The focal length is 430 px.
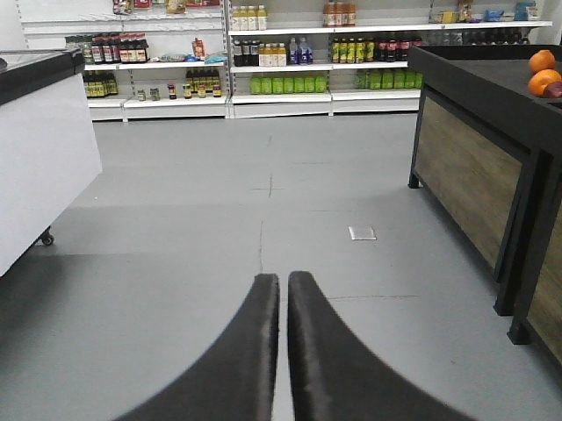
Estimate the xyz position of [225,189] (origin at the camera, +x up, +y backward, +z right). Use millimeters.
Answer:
(43, -2544, -312)

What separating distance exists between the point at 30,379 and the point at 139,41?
10.466 ft

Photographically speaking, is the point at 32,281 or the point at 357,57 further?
the point at 357,57

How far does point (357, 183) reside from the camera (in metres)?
2.55

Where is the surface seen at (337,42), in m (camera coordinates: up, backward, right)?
(1.368, -3.875, 0.524)

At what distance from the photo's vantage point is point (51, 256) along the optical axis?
193.3 centimetres

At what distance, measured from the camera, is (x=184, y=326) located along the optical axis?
4.924 ft

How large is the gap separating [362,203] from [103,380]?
1.48 meters

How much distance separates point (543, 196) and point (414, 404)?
1.34m

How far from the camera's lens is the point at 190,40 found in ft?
13.30

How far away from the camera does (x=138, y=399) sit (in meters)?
1.24

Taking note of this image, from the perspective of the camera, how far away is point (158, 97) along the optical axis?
397.7 centimetres

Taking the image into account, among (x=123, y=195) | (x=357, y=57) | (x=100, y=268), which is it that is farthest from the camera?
(x=357, y=57)

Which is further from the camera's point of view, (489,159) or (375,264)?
(375,264)

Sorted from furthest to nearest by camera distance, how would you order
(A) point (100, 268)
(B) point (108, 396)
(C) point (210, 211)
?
(C) point (210, 211), (A) point (100, 268), (B) point (108, 396)

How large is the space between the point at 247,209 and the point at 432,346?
119.1 centimetres

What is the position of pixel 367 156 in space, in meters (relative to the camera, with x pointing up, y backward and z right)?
(0.270, -2.950, 0.603)

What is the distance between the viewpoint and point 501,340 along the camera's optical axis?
4.541ft

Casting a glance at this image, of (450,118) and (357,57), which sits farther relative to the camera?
(357,57)

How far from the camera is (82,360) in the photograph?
4.531 ft

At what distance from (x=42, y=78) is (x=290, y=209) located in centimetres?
126.1

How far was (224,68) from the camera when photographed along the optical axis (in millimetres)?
4075

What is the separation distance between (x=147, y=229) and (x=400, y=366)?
1.34m
